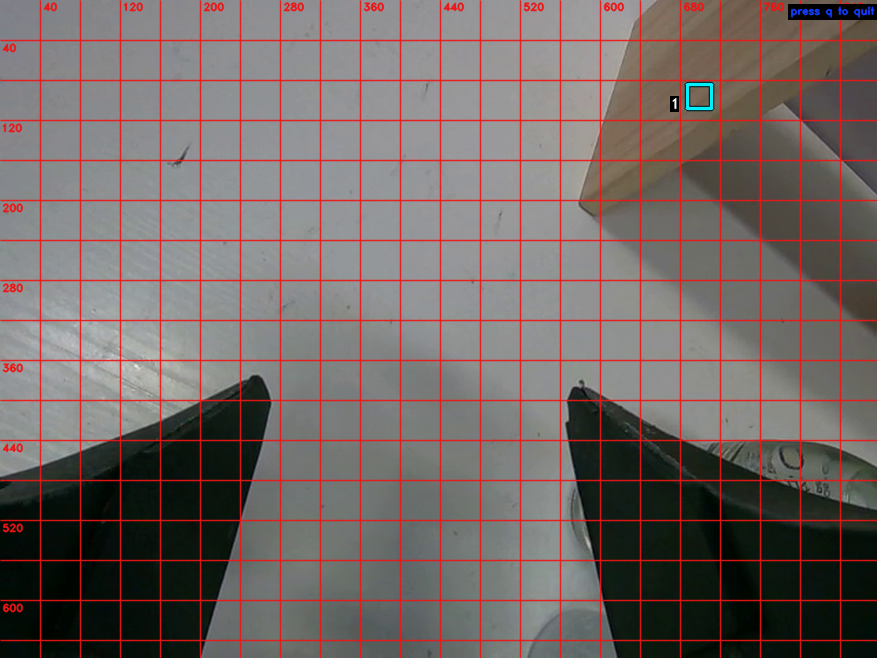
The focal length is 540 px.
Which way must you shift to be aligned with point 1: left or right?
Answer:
The side of the gripper that point 1 is on is the right.
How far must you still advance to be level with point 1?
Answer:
Counting only the direction the gripper points, point 1 is ahead of the jaw tips by 0.197 metres.
